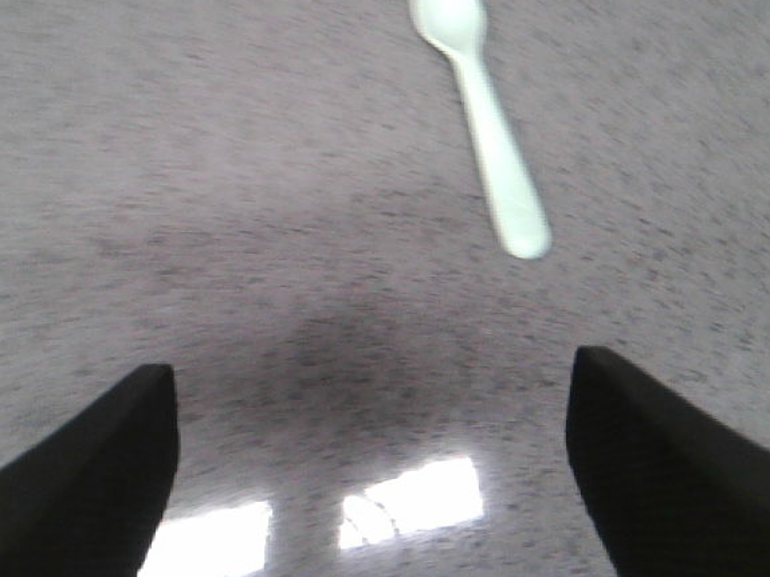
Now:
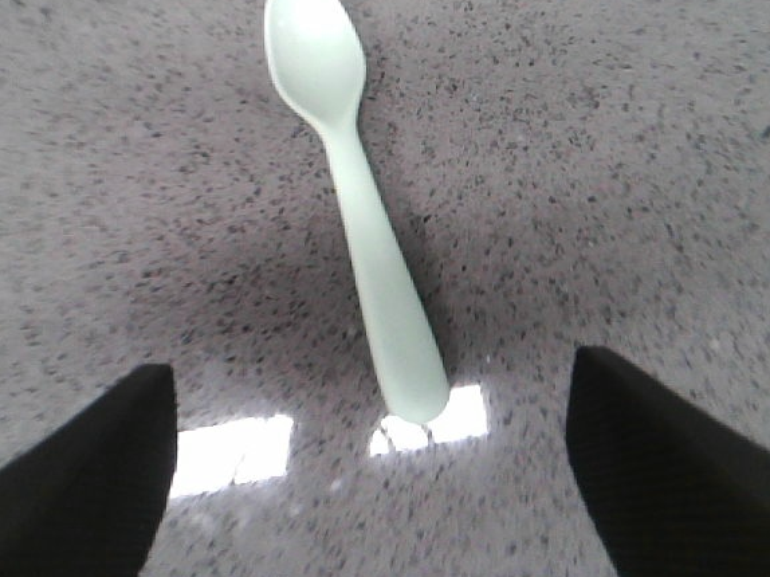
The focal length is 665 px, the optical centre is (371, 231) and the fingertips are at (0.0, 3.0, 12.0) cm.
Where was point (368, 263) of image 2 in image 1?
[493, 146]
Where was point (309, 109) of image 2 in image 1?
[442, 41]
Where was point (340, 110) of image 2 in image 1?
[466, 42]
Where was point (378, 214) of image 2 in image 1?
[500, 109]
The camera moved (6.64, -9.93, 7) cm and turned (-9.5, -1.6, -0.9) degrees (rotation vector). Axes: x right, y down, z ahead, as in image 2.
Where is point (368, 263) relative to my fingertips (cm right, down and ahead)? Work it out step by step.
In image 1: (493, 146)
Lens distortion: small
With the camera's turn undone = (493, 146) rotated by (9.5, 1.6, 0.9) degrees = (519, 32)
Parallax in y = 32 - 263 = -231 px
Pixels from centre = 32 - 231 = -199 px
Depth = (focal length * move down - pixels from centre * move ahead) / parallax = (665 * (-9.93) - (-199) * 7) / (-231) = (-6603.45 - (-1393)) / (-231) = -5210.45 / (-231) = 22.6 cm
Right of the camera = (x - centre x) * depth / focal length = (368 - 371) * 22.6 / 665 = -0.1 cm
Down from the camera = (y - centre y) * depth / focal length = (263 - 231) * 22.6 / 665 = 1.1 cm
Offset = (right, down, depth) - fingertips = (-0.1, 1.1, 22.6) - (0.0, 3.0, 12.0) = (-0.1, -1.9, 10.6) cm
Would closing now pinch that exact spot? no
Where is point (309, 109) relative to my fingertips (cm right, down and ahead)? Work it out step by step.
In image 1: (442, 41)
Lens distortion: small
With the camera's turn undone = (442, 41) rotated by (9.5, 1.6, 0.9) degrees = (470, -85)
Parallax in y = -85 - 109 = -194 px
Pixels from centre = -85 - 231 = -316 px
Depth = (focal length * move down - pixels from centre * move ahead) / parallax = (665 * (-9.93) - (-316) * 7) / (-194) = (-6603.45 - (-2212)) / (-194) = -4391.45 / (-194) = 22.6 cm
Right of the camera = (x - centre x) * depth / focal length = (309 - 371) * 22.6 / 665 = -2.1 cm
Down from the camera = (y - centre y) * depth / focal length = (109 - 231) * 22.6 / 665 = -4.1 cm
Offset = (right, down, depth) - fingertips = (-2.1, -4.1, 22.6) - (0.0, 3.0, 12.0) = (-2.1, -7.1, 10.6) cm
Would closing now pinch that exact spot? no
